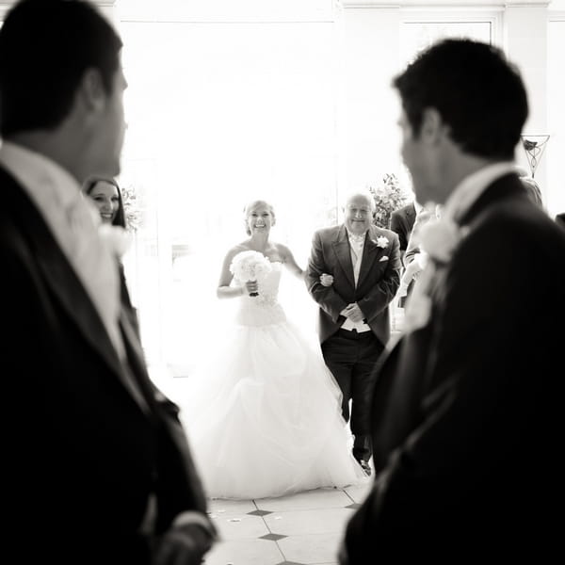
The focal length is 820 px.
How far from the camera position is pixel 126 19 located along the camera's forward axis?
434 inches

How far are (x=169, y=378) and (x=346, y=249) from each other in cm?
436

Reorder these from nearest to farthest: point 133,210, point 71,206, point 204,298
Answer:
point 71,206, point 133,210, point 204,298

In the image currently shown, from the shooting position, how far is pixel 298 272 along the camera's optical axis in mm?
6547

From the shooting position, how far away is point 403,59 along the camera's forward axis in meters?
11.2

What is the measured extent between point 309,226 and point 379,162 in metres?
1.49

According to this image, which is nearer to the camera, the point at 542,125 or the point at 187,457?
the point at 187,457

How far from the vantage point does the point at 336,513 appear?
16.0ft

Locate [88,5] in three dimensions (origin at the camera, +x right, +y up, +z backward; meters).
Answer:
(-0.33, 0.48, -1.40)

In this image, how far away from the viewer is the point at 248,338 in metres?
5.89

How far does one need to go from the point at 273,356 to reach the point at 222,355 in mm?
366

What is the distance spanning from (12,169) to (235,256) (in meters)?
4.88

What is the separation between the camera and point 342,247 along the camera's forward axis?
6.25 meters

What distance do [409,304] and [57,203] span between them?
0.65m

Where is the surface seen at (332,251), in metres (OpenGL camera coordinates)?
(0.39, 0.23, -6.26)

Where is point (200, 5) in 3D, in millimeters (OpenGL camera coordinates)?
(-1106, 3723, -10992)

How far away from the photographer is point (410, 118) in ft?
5.09

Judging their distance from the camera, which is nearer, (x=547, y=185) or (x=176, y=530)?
(x=176, y=530)

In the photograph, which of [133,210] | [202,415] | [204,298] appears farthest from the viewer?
[204,298]

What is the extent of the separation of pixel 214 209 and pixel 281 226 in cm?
97

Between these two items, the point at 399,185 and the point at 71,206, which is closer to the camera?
the point at 71,206

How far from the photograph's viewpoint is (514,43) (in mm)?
10867

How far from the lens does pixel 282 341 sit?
5934 millimetres
